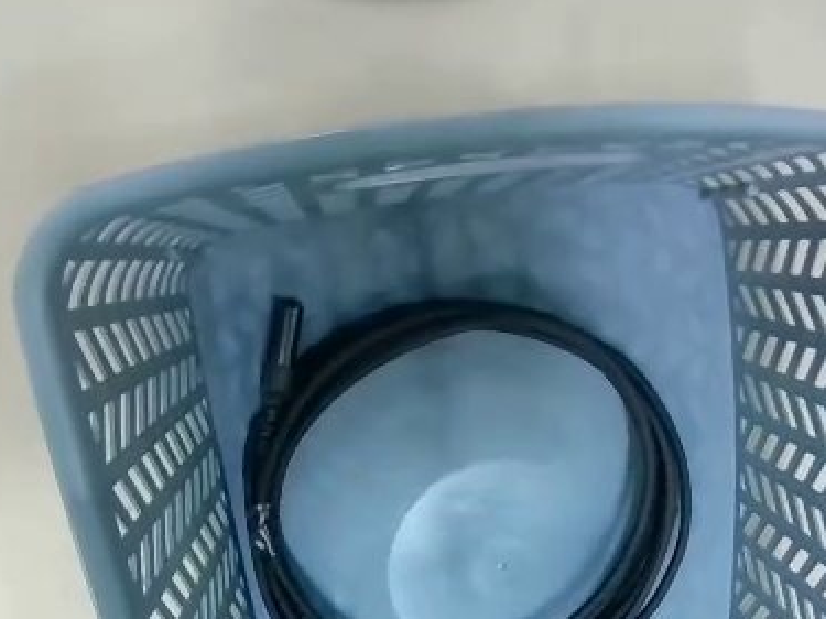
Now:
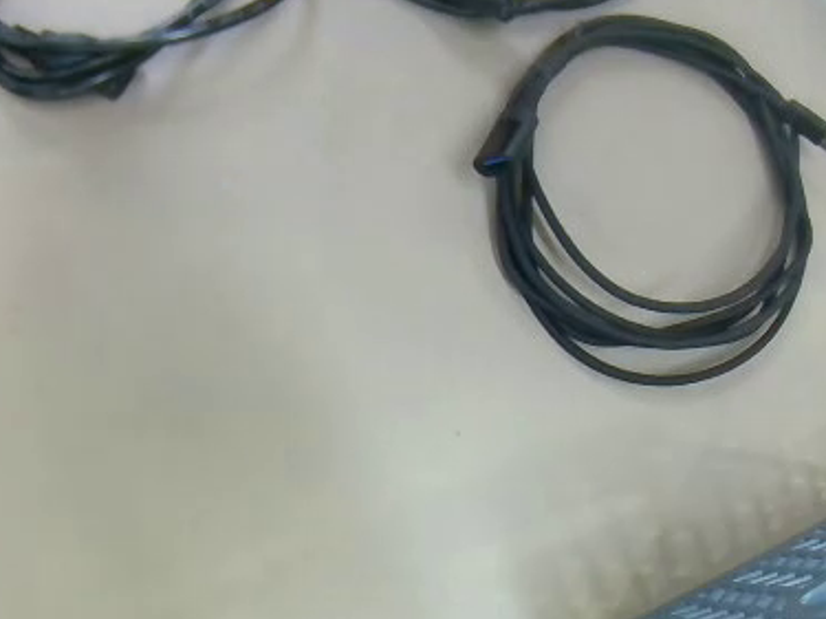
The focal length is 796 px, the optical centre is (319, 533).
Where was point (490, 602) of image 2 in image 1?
[92, 173]
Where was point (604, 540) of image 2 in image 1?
[234, 130]
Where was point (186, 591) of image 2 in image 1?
out of view
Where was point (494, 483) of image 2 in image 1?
[122, 53]
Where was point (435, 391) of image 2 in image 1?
out of view
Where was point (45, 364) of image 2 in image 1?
out of view
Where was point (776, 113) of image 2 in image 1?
out of view
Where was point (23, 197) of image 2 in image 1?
out of view
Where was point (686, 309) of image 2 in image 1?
out of view
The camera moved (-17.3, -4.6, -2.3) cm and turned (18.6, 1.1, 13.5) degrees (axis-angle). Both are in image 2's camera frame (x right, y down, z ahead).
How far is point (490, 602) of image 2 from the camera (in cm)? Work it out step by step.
Same point in image 1: (92, 173)
Lens distortion: too large to triangulate
Estimated depth ≈ 30.7 cm
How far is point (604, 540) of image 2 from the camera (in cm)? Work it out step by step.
Same point in image 1: (234, 130)
Lens distortion: too large to triangulate
Estimated depth ≈ 30.8 cm
